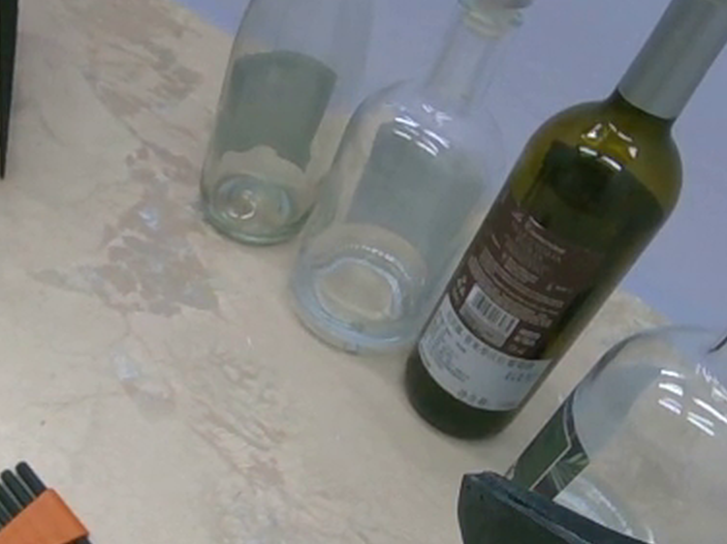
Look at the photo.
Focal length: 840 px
> Is it point (181, 95) or point (450, 306) that's farther from the camera?
a: point (450, 306)
b: point (181, 95)
b
> Farther one, point (144, 275) or point (66, 457)?
a: point (144, 275)
b: point (66, 457)
a
> Point (148, 335) — depth?
a: 495 mm
b: 766 mm
a
